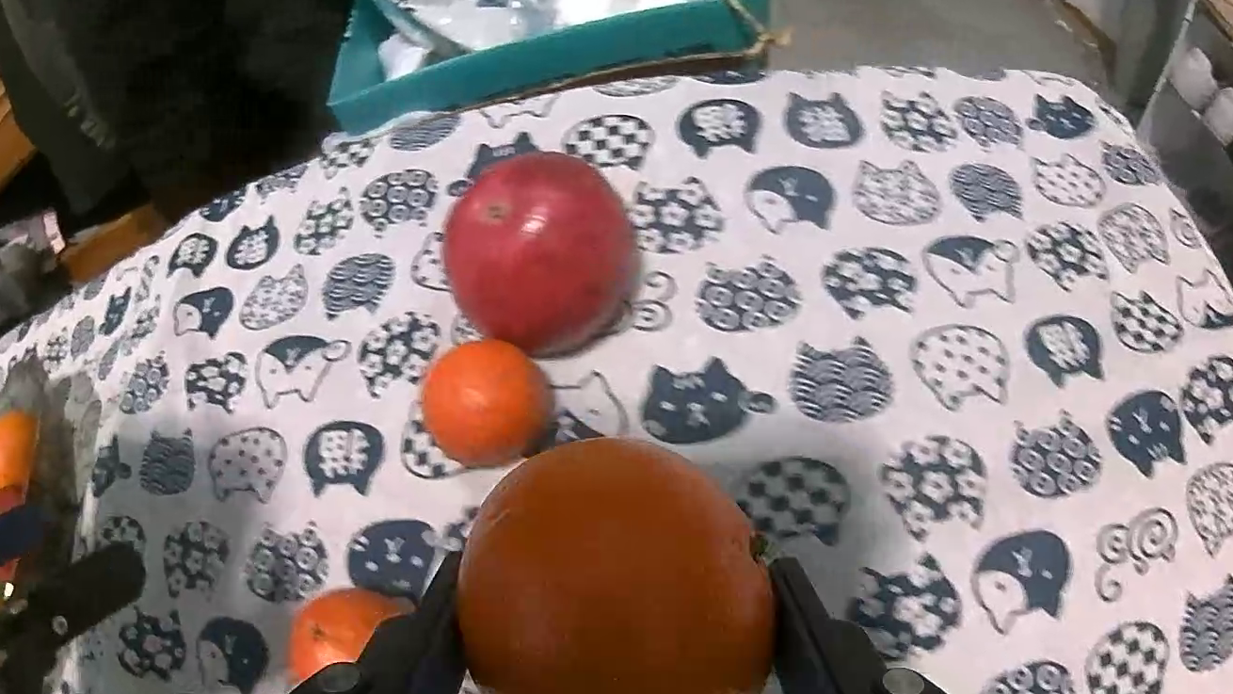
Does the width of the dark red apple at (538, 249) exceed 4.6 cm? yes
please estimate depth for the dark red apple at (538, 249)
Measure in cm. ~18.1 cm
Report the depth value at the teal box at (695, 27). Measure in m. ~0.353 m
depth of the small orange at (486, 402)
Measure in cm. ~18.3 cm
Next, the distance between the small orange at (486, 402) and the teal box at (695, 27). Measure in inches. ~13.6 in
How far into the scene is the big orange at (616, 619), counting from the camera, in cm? ~8.4 cm
